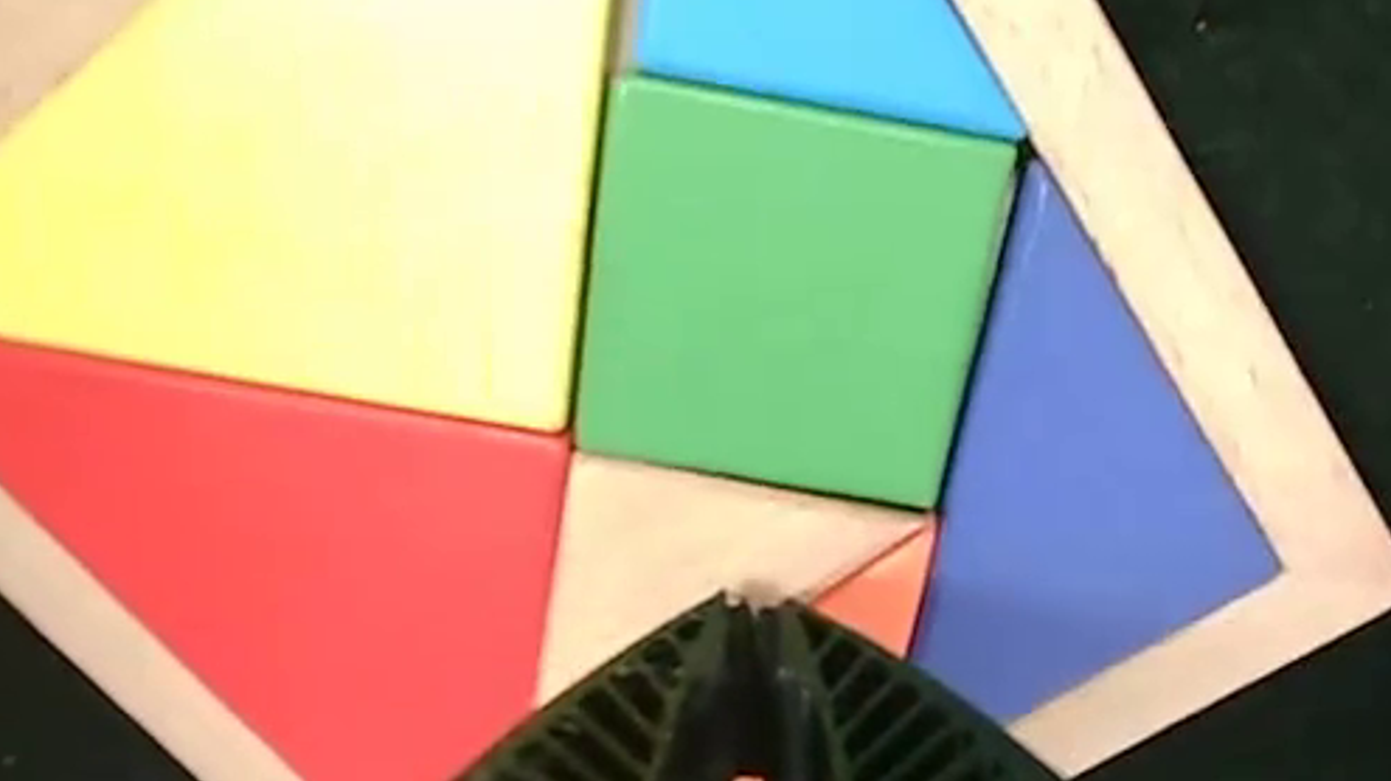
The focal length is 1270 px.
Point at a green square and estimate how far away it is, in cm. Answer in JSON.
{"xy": [791, 257], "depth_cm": 11.6}
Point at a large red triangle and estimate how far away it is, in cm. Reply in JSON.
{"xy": [341, 560], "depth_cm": 13.1}
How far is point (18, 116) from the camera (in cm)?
11.3
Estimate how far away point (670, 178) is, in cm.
11.4
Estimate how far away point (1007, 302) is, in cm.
11.8
